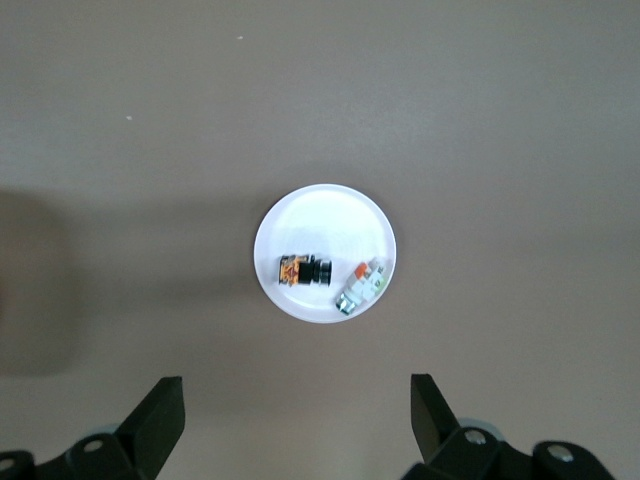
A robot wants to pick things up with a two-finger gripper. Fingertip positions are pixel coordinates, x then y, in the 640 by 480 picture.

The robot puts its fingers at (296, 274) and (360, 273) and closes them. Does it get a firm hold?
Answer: No

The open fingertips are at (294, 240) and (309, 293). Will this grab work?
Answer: Yes

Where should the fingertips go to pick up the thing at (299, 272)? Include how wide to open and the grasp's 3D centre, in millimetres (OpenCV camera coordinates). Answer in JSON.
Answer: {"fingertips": [[305, 248], [305, 287]], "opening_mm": 53, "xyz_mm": [-22, 35, 513]}

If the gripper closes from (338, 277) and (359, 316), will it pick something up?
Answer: Yes

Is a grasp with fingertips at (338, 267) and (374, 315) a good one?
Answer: Yes

